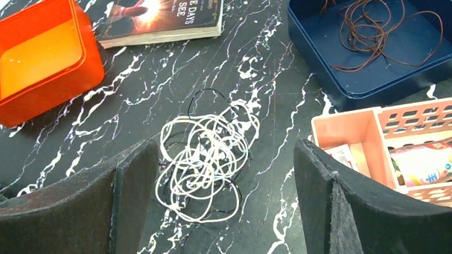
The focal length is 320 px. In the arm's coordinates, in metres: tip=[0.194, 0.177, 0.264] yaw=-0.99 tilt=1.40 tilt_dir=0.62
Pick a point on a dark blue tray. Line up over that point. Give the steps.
Dark blue tray: pixel (374, 93)
Spot straight below the gripper: (279, 232)
Offset right in the image ≈ 0.125 m
Offset up in the image ≈ 0.137 m
Image right, in the arm's axes = (cos(yaw), sin(yaw)) = (cos(-0.99), sin(-0.99)) = (0.549, -0.836)
Image up, in the arm's axes = (-sin(yaw), cos(yaw)) = (0.836, 0.549)
Move = offset right × image right + offset up × image up = 0.125 × (0.549, -0.836) + 0.137 × (0.836, 0.549) = (0.183, -0.029) m
Goal = tip + move = (0.194, 0.177) + (0.183, -0.029) = (0.377, 0.148) m
Distance to move = √(0.183² + (-0.029)²) = 0.185 m
Already lined up (within 0.02 m)? 0.185 ≥ 0.02, so no
